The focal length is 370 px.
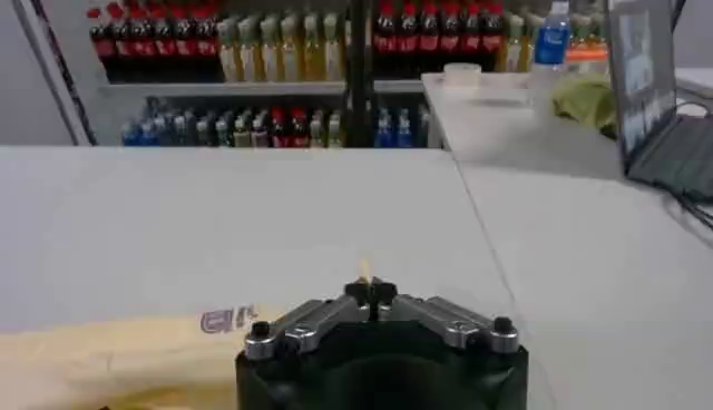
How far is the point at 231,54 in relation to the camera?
4.150ft

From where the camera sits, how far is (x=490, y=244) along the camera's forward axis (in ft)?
1.313

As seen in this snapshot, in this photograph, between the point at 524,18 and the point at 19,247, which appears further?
the point at 524,18

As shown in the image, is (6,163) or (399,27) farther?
(399,27)

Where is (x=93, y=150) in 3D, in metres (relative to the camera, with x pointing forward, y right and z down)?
(0.624, -0.458, -0.104)

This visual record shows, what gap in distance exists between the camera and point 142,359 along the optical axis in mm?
271

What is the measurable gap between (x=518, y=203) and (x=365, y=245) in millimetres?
215

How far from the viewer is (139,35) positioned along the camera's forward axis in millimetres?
1243

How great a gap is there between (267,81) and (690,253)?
1.255 meters

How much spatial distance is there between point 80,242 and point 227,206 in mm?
160

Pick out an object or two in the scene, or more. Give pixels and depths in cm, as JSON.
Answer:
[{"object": "shirt", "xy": [123, 358], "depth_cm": 27.3}]

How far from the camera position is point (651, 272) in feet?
1.179

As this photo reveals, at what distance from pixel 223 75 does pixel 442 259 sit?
48.59 inches

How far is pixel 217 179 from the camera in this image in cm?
52.9

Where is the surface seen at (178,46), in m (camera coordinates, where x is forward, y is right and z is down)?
(1.255, -0.625, -0.568)

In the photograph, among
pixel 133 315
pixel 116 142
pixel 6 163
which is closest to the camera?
pixel 133 315

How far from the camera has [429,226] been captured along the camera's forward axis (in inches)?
16.84

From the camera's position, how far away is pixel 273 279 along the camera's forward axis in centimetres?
35.4
